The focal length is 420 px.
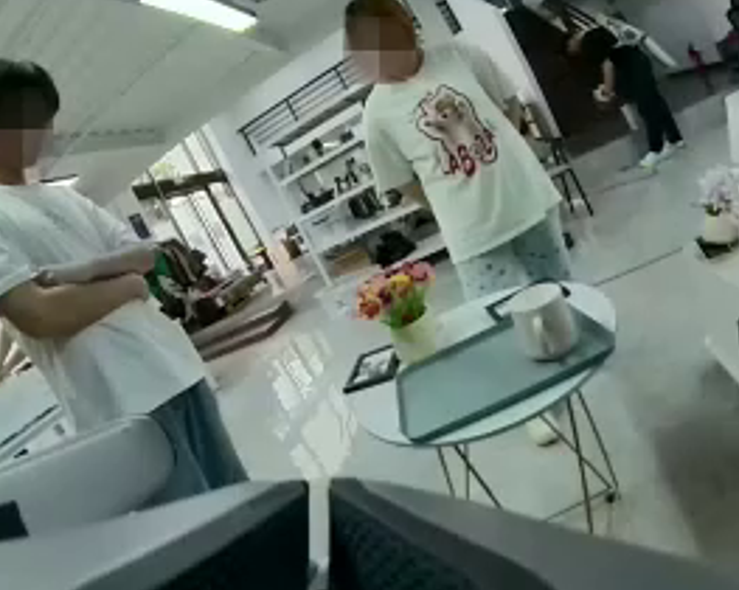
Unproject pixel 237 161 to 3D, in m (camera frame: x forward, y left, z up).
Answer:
(5.072, 1.663, 1.708)

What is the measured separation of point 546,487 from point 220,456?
35.82 inches

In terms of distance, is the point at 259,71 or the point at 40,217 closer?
the point at 40,217

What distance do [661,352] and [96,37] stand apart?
3664mm

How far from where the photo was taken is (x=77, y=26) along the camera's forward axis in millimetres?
2061

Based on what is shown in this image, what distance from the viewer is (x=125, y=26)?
7.753 ft

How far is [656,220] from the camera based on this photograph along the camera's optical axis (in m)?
2.418

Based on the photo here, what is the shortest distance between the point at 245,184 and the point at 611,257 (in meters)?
4.245

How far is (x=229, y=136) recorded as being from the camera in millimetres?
4991

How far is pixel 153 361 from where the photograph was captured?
0.810 meters

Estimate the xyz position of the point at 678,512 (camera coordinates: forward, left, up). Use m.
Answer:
(0.886, -0.763, -0.531)

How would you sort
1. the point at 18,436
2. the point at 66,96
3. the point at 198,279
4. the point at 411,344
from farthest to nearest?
1. the point at 198,279
2. the point at 66,96
3. the point at 18,436
4. the point at 411,344

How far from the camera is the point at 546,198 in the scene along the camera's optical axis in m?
1.231

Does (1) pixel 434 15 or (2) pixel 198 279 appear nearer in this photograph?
(1) pixel 434 15

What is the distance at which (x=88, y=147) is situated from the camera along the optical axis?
3521 millimetres

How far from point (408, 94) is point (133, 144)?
407.2 centimetres

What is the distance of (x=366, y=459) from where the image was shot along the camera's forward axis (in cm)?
174.0

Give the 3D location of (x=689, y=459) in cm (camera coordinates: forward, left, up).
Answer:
(99.7, -86.8, -44.4)

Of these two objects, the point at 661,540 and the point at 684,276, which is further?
the point at 684,276

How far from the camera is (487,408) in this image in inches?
22.69

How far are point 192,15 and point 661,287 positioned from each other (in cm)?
303.9

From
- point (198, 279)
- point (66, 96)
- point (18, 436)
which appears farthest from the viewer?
point (198, 279)

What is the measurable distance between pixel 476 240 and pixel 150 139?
4.410 m
